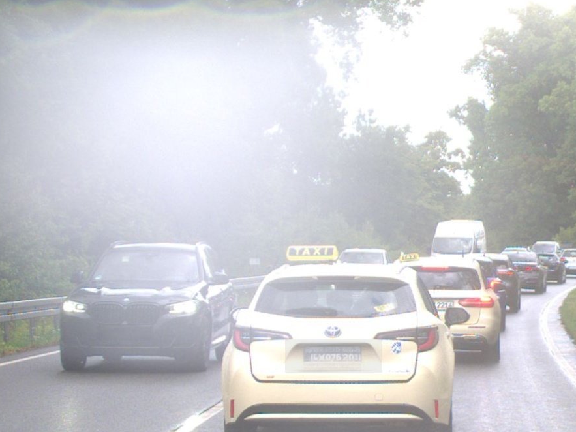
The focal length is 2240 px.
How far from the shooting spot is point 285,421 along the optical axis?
1610 cm

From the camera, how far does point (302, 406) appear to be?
16047 mm

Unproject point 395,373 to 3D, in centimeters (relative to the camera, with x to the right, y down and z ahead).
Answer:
(77, 113, 1607)

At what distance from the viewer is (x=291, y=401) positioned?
16.1m

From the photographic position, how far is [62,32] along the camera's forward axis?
46.9m

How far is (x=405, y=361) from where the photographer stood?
52.7 feet

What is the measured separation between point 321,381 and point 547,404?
6834 millimetres

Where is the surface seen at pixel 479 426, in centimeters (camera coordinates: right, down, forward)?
(169, 185, 1972)

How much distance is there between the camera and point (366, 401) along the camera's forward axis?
16.0m

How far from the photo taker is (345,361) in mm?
16019

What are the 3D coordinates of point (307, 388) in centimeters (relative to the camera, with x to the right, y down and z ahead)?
(14, 123, 1605)

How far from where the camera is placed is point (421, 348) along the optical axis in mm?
16099

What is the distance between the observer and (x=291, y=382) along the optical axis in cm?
1613
